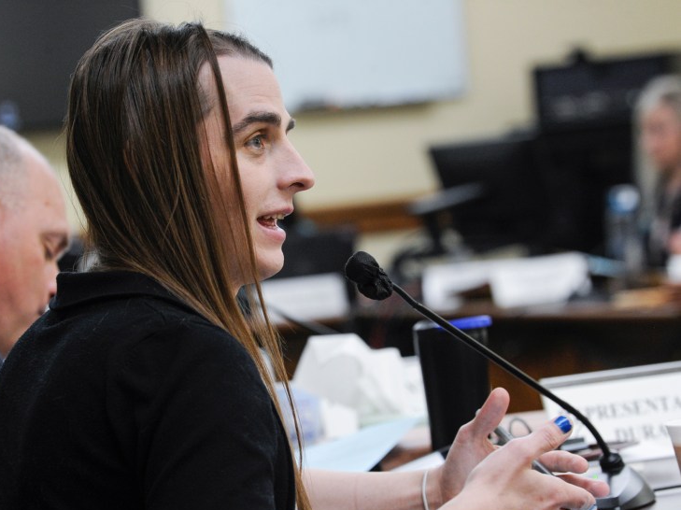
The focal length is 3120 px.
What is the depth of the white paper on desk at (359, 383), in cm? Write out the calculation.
Opposite edges: (298, 362), (425, 406)
Physical span ≈ 13.7 cm
Span in the image = sqrt((425 - 298)^2 + (406 - 362)^2) = 134 px
Depth = focal length * physical span / span in the image = 3120 * 13.7 / 134 = 319.0 cm
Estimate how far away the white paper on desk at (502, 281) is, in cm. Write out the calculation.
Opposite edges: (422, 290), (589, 276)
Physical span ≈ 29.9 cm
Span in the image = sqrt((589 - 422)^2 + (290 - 276)^2) = 168 px
Depth = focal length * physical span / span in the image = 3120 * 29.9 / 168 = 555.3 cm
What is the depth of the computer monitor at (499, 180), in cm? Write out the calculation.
Opposite edges: (513, 133), (533, 248)
Physical span ≈ 28.1 cm
Span in the image = sqrt((533 - 513)^2 + (248 - 133)^2) = 117 px
Depth = focal length * physical span / span in the image = 3120 * 28.1 / 117 = 749.3 cm
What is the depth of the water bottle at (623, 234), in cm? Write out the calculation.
Opposite edges: (624, 183), (630, 275)
Physical span ≈ 21.6 cm
Span in the image = sqrt((630 - 624)^2 + (275 - 183)^2) = 92 px
Depth = focal length * physical span / span in the image = 3120 * 21.6 / 92 = 732.5 cm
